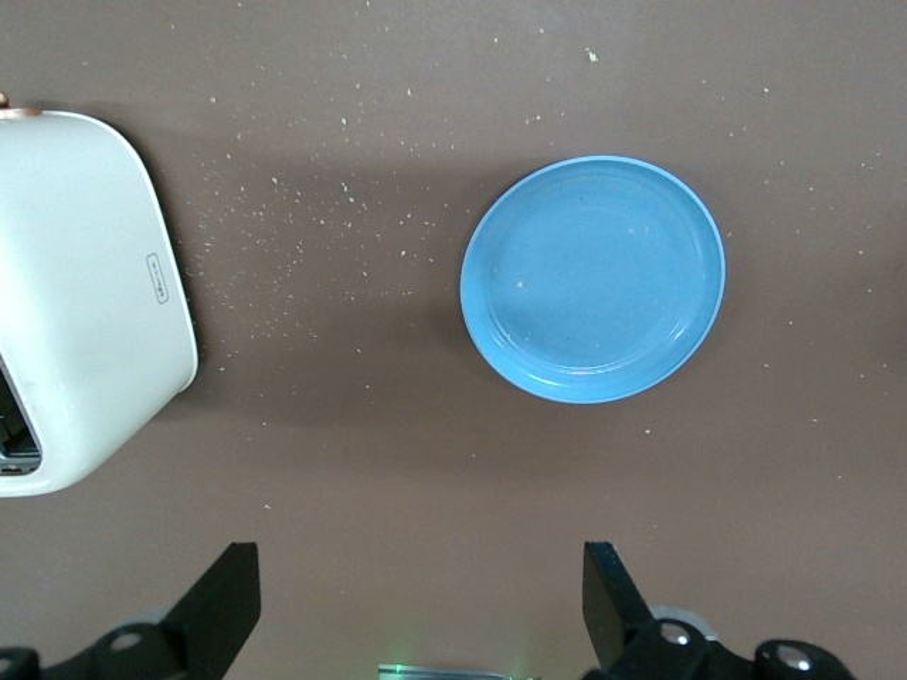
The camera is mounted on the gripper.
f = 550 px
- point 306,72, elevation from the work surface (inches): 0
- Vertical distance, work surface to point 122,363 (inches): 4
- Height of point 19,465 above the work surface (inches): 6
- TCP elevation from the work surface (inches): 12
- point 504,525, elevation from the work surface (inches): 0
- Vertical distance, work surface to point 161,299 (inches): 2
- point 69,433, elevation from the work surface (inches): 6
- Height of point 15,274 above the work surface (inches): 6
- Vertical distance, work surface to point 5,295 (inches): 6
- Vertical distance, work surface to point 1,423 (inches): 6
